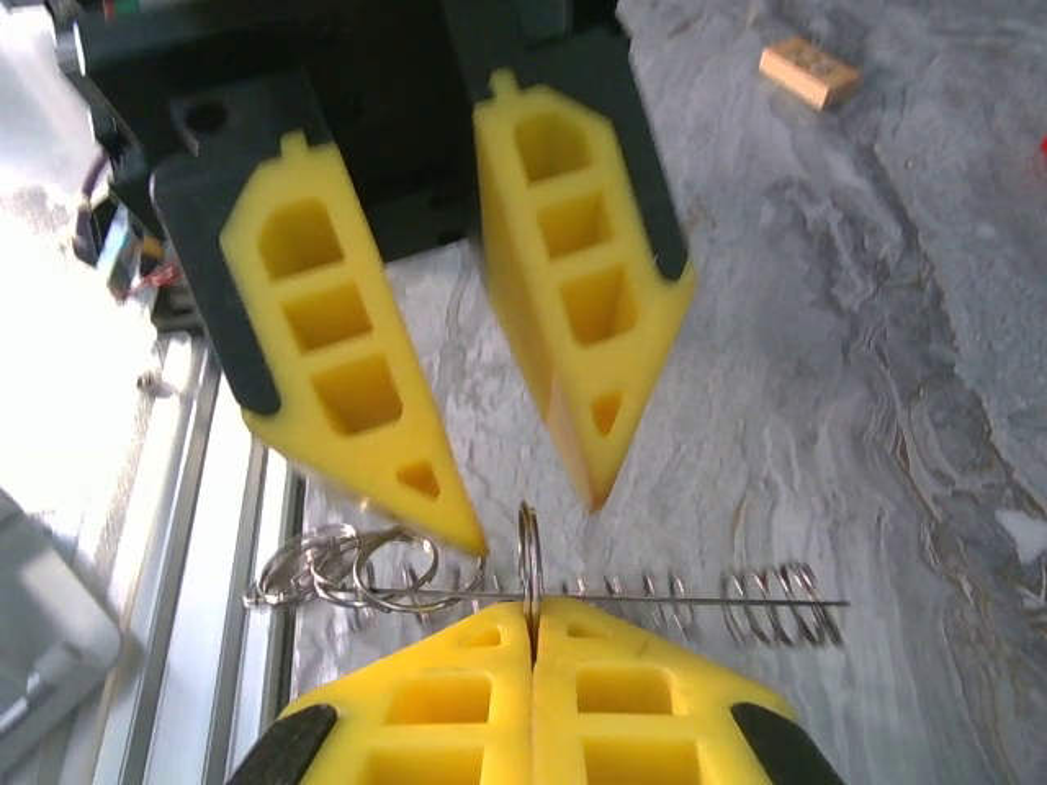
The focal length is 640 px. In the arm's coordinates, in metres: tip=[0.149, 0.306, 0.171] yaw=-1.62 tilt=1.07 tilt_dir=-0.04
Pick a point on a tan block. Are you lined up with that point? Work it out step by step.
Tan block: at (794, 64)
Going straight down, the gripper lands at: (543, 761)
Gap right in the picture ≈ 0.179 m
Gap up in the picture ≈ 0.392 m
Picture right, in the arm's axes = (cos(yaw), sin(yaw)) = (cos(-1.62), sin(-1.62)) = (-0.049, -0.999)
Picture up, in the arm's axes = (-sin(yaw), cos(yaw)) = (0.999, -0.049)
Move = gap right × picture right + gap up × picture up = 0.179 × (-0.049, -0.999) + 0.392 × (0.999, -0.049) = (0.383, -0.198) m
Target = tip + move = (0.149, 0.306) + (0.383, -0.198) = (0.532, 0.108) m
Length of the move = √(0.383² + (-0.198)²) = 0.431 m
Lined up (within 0.02 m)? 0.431 ≥ 0.02, so no
